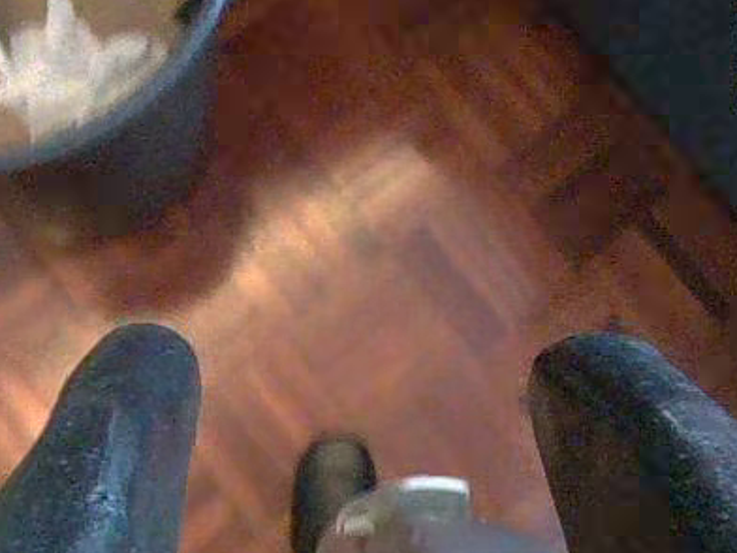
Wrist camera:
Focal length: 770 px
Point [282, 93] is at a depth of 717 millimetres.
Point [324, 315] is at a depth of 677 millimetres.
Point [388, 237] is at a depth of 699 millimetres.
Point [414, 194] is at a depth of 710 millimetres.
